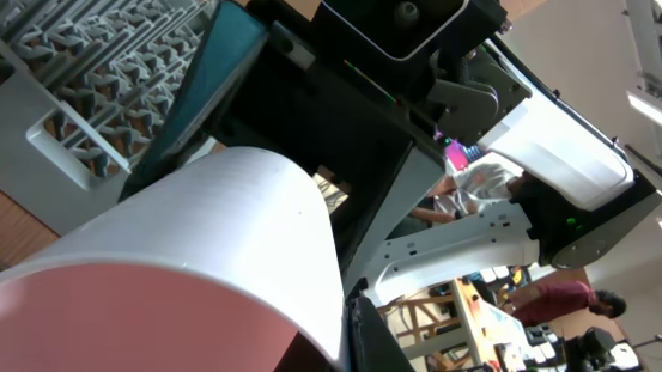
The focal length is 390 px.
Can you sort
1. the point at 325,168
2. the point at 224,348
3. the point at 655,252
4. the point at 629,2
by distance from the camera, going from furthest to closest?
the point at 655,252, the point at 629,2, the point at 325,168, the point at 224,348

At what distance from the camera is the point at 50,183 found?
0.320 metres

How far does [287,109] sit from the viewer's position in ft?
0.544

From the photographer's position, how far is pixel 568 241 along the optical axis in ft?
1.243

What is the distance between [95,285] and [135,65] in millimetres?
487

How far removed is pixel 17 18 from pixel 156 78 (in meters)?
0.160

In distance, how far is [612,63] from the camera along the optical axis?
377.2 centimetres

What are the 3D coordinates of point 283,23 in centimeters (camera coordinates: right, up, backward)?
(-1.9, 6.5, -15.3)

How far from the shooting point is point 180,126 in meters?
0.122

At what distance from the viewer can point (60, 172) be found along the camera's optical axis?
31.6cm

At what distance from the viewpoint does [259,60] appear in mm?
156

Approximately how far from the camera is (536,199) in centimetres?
40.8

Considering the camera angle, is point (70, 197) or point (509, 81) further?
point (70, 197)

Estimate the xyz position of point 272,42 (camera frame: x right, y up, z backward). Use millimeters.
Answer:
(-23, 56, -151)

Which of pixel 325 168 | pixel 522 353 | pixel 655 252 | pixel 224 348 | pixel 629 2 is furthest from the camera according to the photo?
pixel 655 252

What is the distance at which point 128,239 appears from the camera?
0.067 meters

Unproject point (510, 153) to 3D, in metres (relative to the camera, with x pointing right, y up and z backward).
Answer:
(0.147, 0.027, -0.313)

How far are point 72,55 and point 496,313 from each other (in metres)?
2.186

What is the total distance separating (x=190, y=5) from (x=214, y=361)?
0.685 m

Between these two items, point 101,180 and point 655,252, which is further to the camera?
point 655,252

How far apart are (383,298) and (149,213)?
1.289 ft

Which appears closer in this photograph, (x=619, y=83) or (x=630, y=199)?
(x=630, y=199)

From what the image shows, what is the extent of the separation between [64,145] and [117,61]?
0.218 metres
